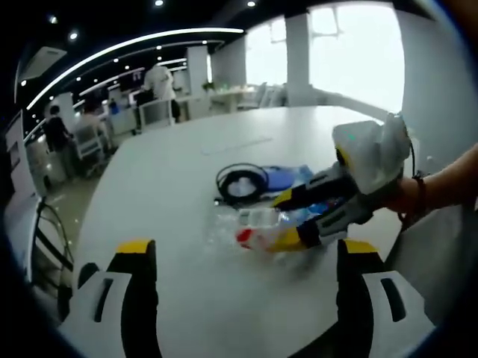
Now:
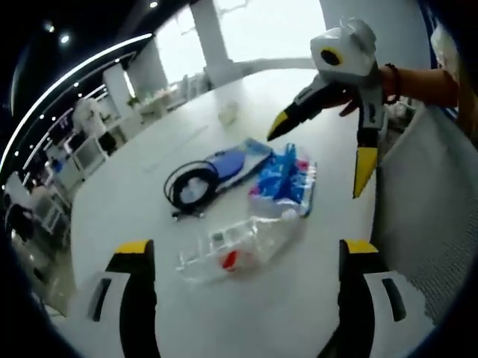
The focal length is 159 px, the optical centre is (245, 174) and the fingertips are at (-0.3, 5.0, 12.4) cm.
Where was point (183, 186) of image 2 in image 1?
[233, 180]
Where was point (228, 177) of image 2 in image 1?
[275, 189]
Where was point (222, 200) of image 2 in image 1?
[262, 206]
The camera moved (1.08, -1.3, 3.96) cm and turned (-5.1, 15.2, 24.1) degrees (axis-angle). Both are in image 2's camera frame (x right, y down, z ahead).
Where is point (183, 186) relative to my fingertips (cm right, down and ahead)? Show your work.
In image 1: (233, 180)
Lens distortion: small
With the camera's turn undone = (233, 180) rotated by (5.1, -15.2, -24.1) degrees = (191, 180)
Shift in x = 191 - 183 = 8 px, too small to triangulate
Estimated depth ≈ 32.1 cm
Right of the camera ≈ -13.2 cm
Down from the camera ≈ 2.6 cm
Offset = (right, down, depth) - fingertips = (-13.2, 2.6, 32.1) - (-0.3, 5.0, 12.4) = (-12.9, -2.4, 19.7) cm
Is that point where the fingertips would close? no
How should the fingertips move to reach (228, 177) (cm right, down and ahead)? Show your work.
In image 1: (275, 189)
Lens distortion: small
With the camera's turn undone = (275, 189) rotated by (5.1, -15.2, -24.1) degrees = (234, 170)
Shift in y = 170 - 177 = -7 px, too small to triangulate
Estimated depth ≈ 32.0 cm
Right of the camera = (x - centre x) * depth / focal length = (228 - 245) * 32.0 / 159 = -3.4 cm
Down from the camera = (y - centre y) * depth / focal length = (177 - 174) * 32.0 / 159 = 0.6 cm
Offset = (right, down, depth) - fingertips = (-3.4, 0.6, 32.0) - (-0.3, 5.0, 12.4) = (-3.1, -4.4, 19.6) cm
Is that point where the fingertips would close? no
